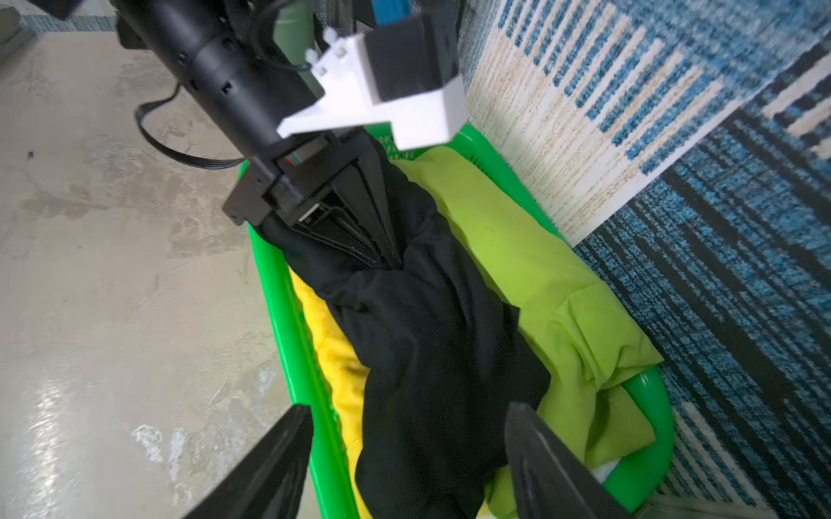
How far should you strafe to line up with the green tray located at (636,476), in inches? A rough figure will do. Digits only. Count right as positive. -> 6
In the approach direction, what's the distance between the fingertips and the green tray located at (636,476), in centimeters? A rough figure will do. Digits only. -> 5
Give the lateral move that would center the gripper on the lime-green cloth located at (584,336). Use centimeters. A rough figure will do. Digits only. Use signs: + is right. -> 12
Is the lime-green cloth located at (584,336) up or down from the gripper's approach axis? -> down
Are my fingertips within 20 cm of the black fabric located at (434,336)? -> yes
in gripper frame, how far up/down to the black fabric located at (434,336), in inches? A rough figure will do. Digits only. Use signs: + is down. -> 1
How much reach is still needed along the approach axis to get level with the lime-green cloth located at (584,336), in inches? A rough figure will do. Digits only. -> 4
